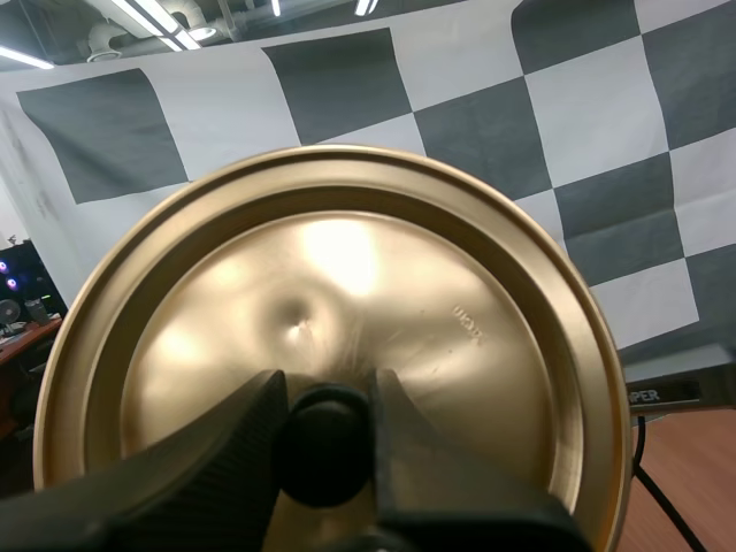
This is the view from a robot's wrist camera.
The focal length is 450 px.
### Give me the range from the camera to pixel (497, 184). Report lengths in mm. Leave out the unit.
618

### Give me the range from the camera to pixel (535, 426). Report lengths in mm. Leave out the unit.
143

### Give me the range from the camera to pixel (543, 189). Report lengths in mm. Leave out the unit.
619

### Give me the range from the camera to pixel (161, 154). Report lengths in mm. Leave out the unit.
581

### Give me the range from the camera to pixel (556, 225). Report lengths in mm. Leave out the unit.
630

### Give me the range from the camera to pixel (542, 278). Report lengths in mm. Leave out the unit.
142

